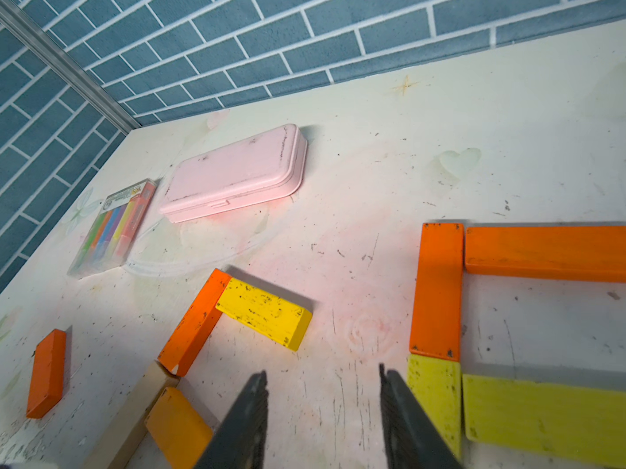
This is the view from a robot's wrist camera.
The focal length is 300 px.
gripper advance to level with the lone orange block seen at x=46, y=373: 156 millimetres
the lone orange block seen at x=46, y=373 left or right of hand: Left
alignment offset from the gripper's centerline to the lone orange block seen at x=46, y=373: Left: 299 millimetres, down: 206 millimetres
